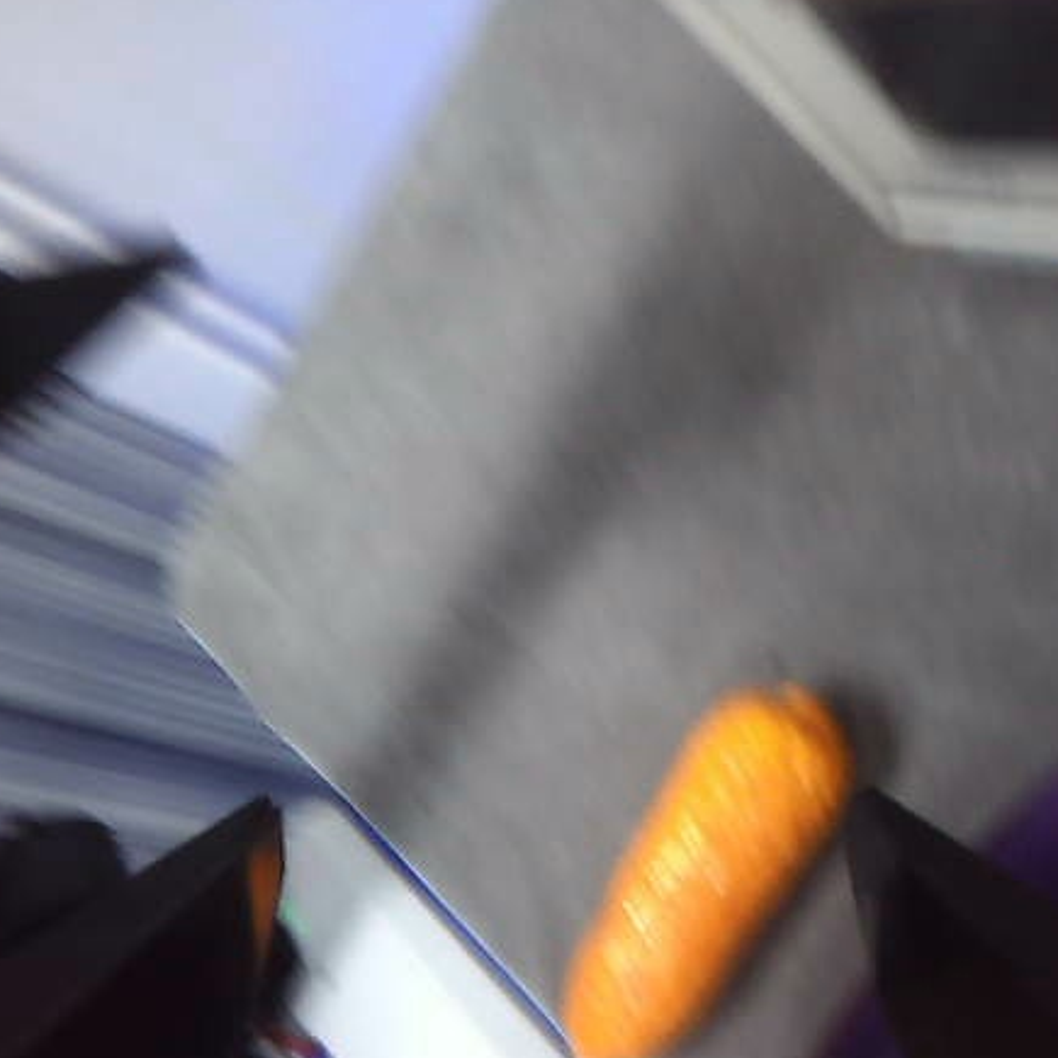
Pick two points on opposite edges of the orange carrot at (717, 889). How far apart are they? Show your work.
True size ≈ 5.1 cm
Opposite edges: (631, 843), (775, 920)
Size in the image = sqrt((775 - 631)^2 + (920 - 843)^2) = 163 px
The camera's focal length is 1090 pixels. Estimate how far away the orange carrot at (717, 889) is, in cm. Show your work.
Distance = focal length * true size / size in the image = 1090 * 5.1 / 163 = 34.1 cm
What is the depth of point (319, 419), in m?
0.675
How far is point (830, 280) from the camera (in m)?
0.426
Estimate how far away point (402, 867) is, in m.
0.485
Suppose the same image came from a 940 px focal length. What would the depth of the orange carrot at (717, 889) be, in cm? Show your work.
Distance = focal length * true size / size in the image = 940 * 5.1 / 163 = 29.4 cm
